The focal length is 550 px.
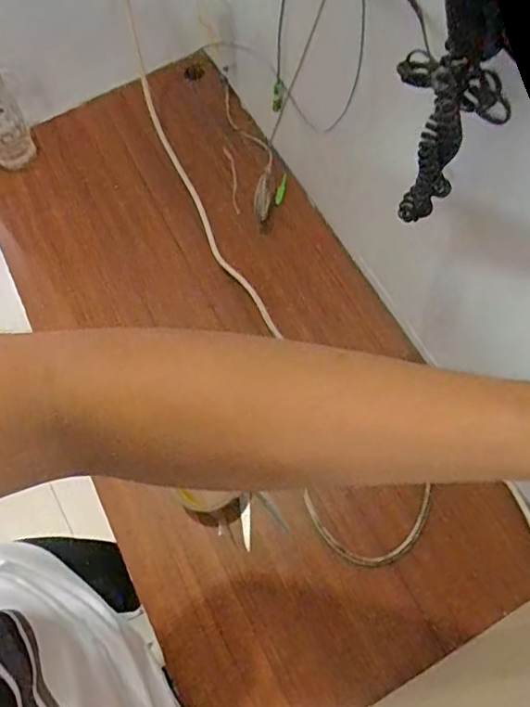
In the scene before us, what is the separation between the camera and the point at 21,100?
2.942 ft

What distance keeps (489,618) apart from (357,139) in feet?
1.746

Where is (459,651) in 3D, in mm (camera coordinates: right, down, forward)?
(203, 312, 578)

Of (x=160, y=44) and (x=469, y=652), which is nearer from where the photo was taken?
(x=469, y=652)

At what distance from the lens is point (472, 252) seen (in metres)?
0.536

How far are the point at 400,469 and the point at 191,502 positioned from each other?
17.26 inches

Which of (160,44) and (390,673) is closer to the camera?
(390,673)

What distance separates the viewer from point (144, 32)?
0.911 m

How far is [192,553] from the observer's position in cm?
63.0

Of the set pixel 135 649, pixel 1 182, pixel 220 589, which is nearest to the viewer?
pixel 135 649

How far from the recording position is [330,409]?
0.226 metres

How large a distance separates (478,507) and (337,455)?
0.445 meters

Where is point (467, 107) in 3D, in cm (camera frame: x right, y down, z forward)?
(14.4, -17.5, 39.2)

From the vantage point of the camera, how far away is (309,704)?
1.877 ft

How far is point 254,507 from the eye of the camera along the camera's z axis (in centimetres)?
63.9

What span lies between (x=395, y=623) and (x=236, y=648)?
0.174 m

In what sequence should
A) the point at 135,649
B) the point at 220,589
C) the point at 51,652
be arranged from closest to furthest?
the point at 51,652 < the point at 135,649 < the point at 220,589

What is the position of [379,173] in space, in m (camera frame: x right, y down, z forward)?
(0.127, -0.198, 0.610)

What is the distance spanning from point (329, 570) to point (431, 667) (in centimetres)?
13.9

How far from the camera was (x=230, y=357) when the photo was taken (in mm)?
239

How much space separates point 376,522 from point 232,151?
600 mm

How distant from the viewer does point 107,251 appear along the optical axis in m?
1.087

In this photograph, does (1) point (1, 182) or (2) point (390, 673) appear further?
(1) point (1, 182)
